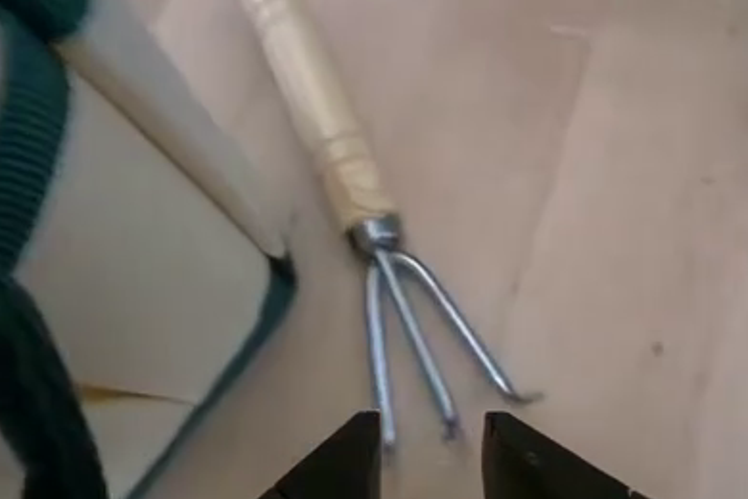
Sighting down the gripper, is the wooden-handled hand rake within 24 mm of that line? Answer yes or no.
no
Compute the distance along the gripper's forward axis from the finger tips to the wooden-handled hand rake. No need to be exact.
about 97 mm
